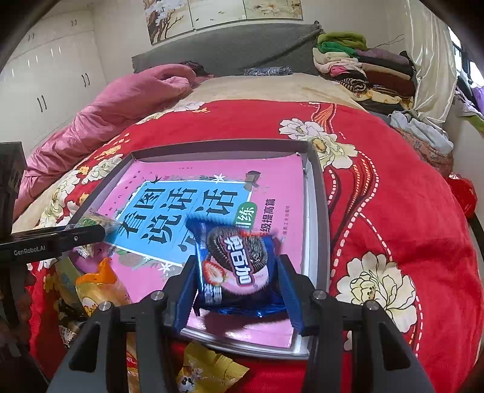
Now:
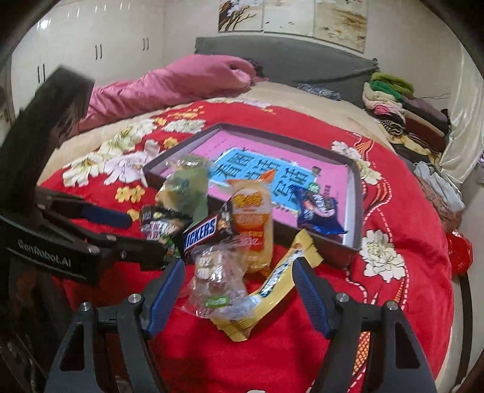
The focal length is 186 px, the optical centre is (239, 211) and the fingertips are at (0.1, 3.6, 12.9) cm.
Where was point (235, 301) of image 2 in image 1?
out of view
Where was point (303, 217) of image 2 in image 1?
[204, 302]
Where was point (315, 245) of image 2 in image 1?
[226, 355]
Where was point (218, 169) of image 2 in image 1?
[122, 224]
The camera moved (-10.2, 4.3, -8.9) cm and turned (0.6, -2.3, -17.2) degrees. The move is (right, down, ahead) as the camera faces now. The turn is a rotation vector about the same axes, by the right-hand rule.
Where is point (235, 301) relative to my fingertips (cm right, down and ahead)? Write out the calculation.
In image 1: out of view, so can't triangulate
Estimated depth ≈ 11.9 cm
Right of the camera ≈ -0.3 cm
Down from the camera ≈ 6.3 cm
From the fingertips = (right, down, depth) − fingertips = (-0.3, 6.3, 11.9) − (0.1, 3.6, 12.9) = (-0.4, 2.7, -1.0) cm
Between the fingers? no
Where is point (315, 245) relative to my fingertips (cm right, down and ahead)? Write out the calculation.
In image 1: (226, 355)
Lens distortion: too large to triangulate
Estimated depth ≈ 17.4 cm
Right of the camera ≈ 7.6 cm
Down from the camera ≈ 3.4 cm
From the fingertips = (right, down, depth) − fingertips = (7.6, 3.4, 17.4) − (0.1, 3.6, 12.9) = (7.5, -0.2, 4.5) cm
Between the fingers? no
